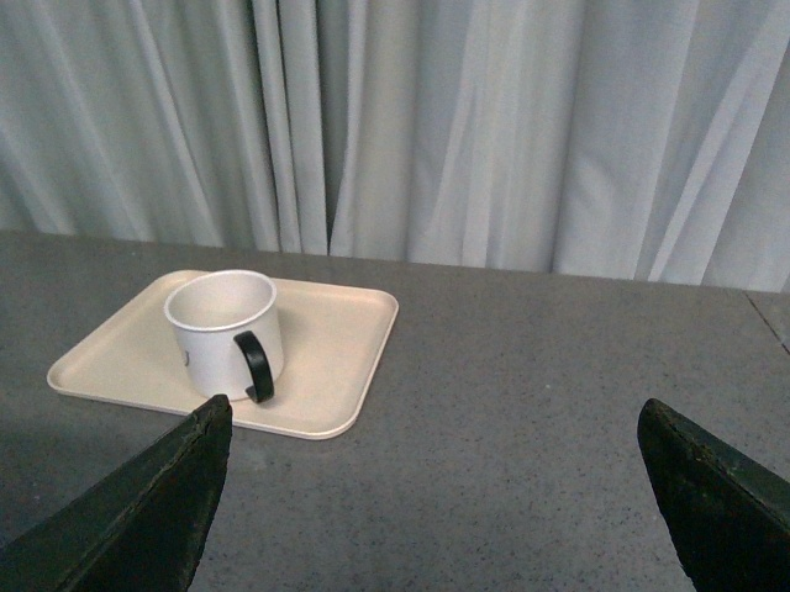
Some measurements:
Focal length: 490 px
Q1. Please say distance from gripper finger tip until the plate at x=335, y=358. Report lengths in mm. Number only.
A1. 397

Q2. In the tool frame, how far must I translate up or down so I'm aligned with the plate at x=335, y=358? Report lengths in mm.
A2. 225 down

